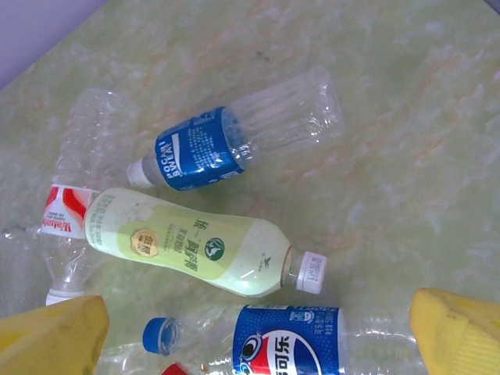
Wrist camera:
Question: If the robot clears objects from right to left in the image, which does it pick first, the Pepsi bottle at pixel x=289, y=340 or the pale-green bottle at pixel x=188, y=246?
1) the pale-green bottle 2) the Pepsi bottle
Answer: 2

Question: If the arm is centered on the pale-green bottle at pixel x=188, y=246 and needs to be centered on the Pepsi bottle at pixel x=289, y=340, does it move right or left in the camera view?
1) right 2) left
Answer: 1

